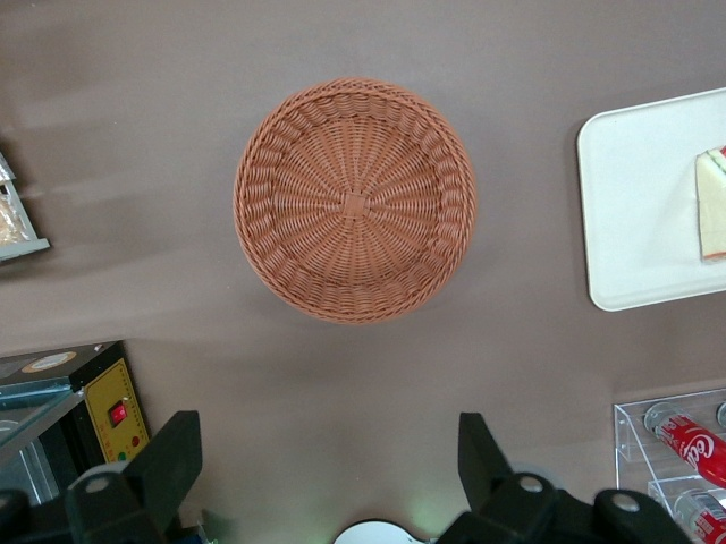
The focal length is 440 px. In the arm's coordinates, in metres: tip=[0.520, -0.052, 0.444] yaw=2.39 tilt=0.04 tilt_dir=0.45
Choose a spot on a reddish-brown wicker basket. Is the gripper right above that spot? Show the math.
Reddish-brown wicker basket: pixel (356, 192)
Going straight down, the gripper lands at: (360, 250)
Gap right in the image ≈ -0.003 m
Gap up in the image ≈ 0.077 m
Image right, in the arm's axes = (cos(yaw), sin(yaw)) = (cos(2.39), sin(2.39)) = (-0.731, 0.683)
Image up, in the arm's axes = (-sin(yaw), cos(yaw)) = (-0.683, -0.731)
Move = gap right × image right + gap up × image up = -0.003 × (-0.731, 0.683) + 0.077 × (-0.683, -0.731) = (-0.050, -0.058) m
Goal = tip + move = (0.520, -0.052) + (-0.050, -0.058) = (0.470, -0.110) m
Length of the move = √((-0.050)² + (-0.058)²) = 0.077 m
Lined up (within 0.02 m)? 0.077 ≥ 0.02, so no
